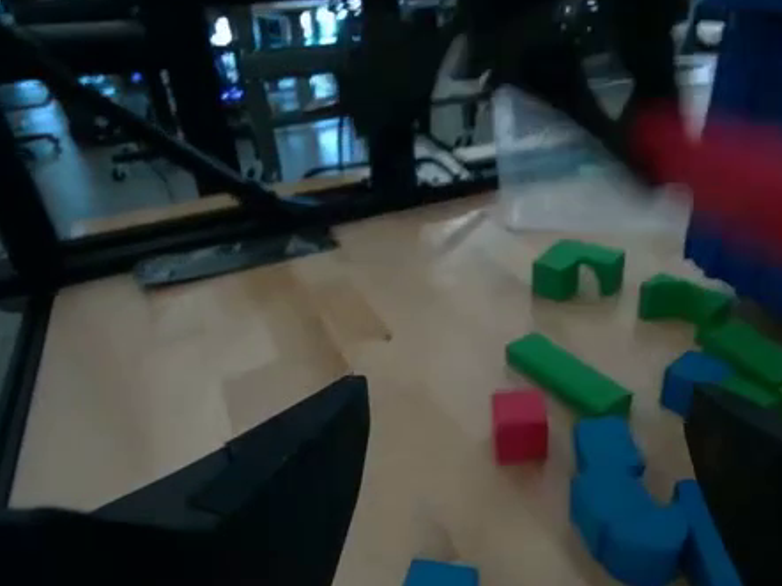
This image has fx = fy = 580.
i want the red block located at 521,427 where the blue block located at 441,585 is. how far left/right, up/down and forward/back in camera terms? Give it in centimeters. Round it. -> 4 cm left, 5 cm down, 8 cm back
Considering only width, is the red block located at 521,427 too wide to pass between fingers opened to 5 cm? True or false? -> False
